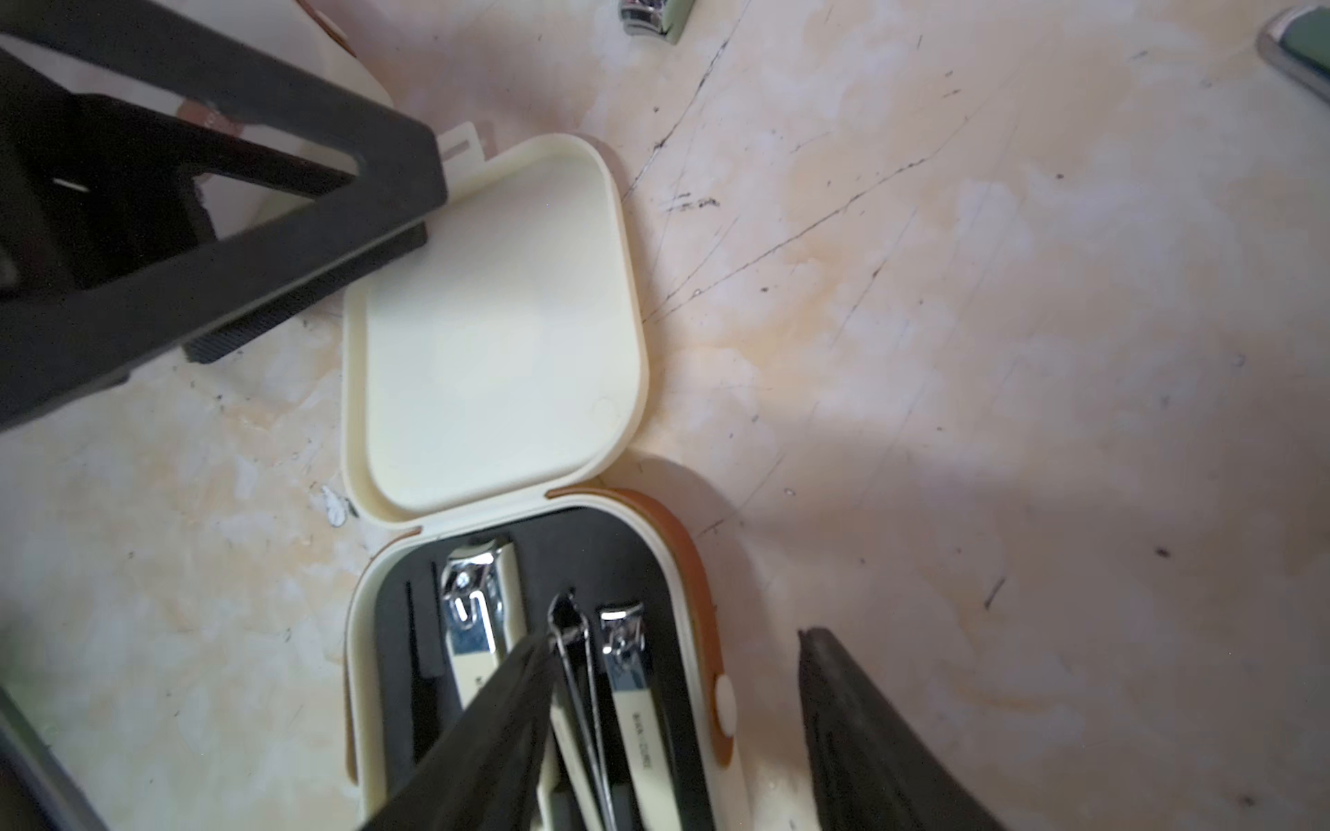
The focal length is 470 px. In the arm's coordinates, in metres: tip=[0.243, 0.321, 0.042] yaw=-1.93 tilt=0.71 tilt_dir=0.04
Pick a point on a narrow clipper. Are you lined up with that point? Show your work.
Narrow clipper: at (630, 662)
Spot straight below the gripper: (695, 645)
Offset right in the image ≈ -0.016 m
Offset up in the image ≈ -0.005 m
Image right, in the arm's axes = (cos(yaw), sin(yaw)) = (cos(-1.93), sin(-1.93)) = (-0.352, -0.936)
Image up, in the arm's axes = (-sin(yaw), cos(yaw)) = (0.936, -0.352)
Move = offset right × image right + offset up × image up = -0.016 × (-0.352, -0.936) + (-0.005) × (0.936, -0.352) = (0.001, 0.017) m
New position = tip + move = (0.243, 0.321) + (0.001, 0.017) = (0.244, 0.338) m
Length of the move = √(0.001² + 0.017²) = 0.017 m
Lined up (within 0.02 m)? 0.017 < 0.02, so yes
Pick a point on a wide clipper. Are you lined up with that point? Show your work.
Wide clipper: at (479, 611)
Spot straight below the gripper: (695, 645)
Offset right in the image ≈ -0.061 m
Offset up in the image ≈ 0.005 m
Image right, in the arm's axes = (cos(yaw), sin(yaw)) = (cos(-1.93), sin(-1.93)) = (-0.352, -0.936)
Image up, in the arm's axes = (-sin(yaw), cos(yaw)) = (0.936, -0.352)
Move = offset right × image right + offset up × image up = -0.061 × (-0.352, -0.936) + 0.005 × (0.936, -0.352) = (0.026, 0.055) m
New position = tip + move = (0.243, 0.321) + (0.026, 0.055) = (0.269, 0.376) m
Length of the move = √(0.026² + 0.055²) = 0.061 m
Lined up (within 0.02 m)? 0.061 ≥ 0.02, so no
